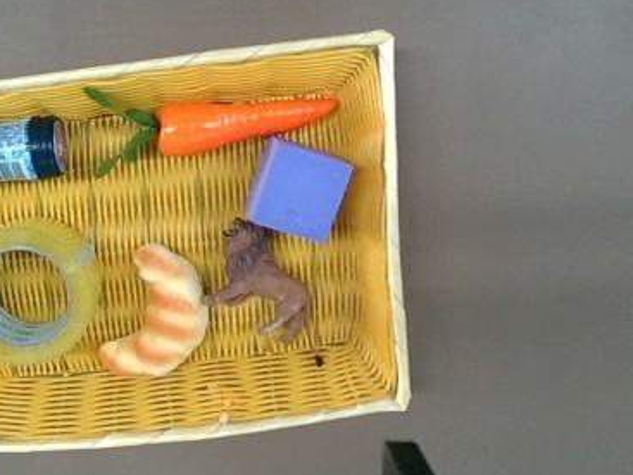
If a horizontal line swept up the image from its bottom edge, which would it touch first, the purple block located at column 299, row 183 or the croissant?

the croissant

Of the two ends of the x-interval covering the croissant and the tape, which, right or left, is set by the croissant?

right

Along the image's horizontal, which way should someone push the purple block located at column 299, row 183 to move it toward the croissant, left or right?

left

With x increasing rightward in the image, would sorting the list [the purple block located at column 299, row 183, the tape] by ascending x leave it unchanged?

no

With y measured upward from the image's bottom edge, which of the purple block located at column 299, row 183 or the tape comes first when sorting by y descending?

the purple block

